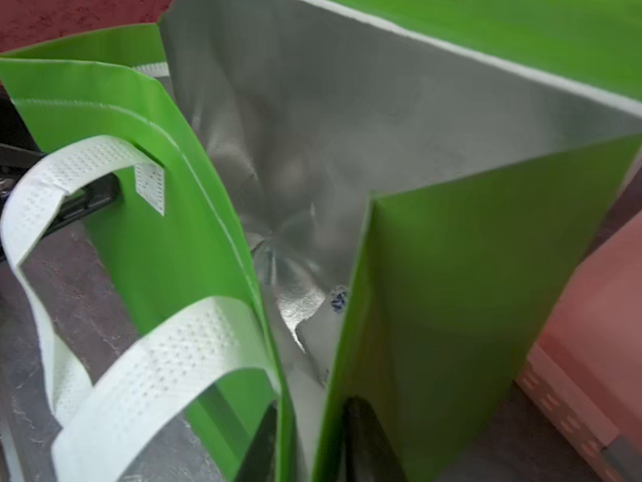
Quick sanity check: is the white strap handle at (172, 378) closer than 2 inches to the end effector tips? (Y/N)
Y
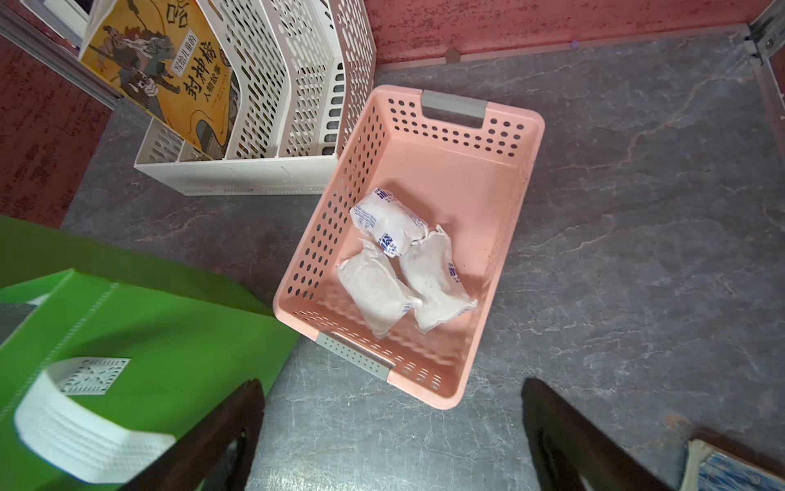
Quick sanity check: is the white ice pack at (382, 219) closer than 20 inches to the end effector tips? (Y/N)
Y
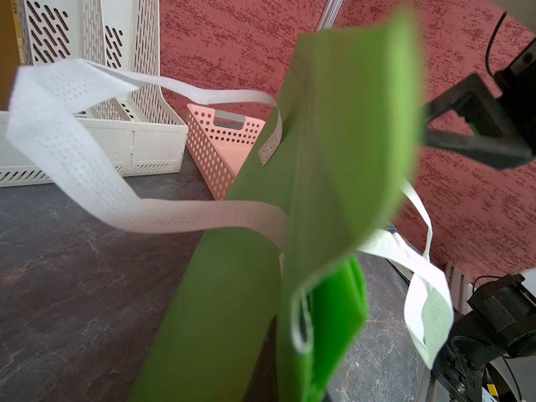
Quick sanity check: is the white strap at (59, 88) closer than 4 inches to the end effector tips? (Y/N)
N
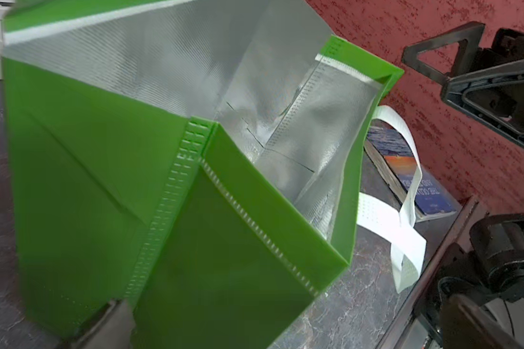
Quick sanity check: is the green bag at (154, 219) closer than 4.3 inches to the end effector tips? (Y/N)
Y
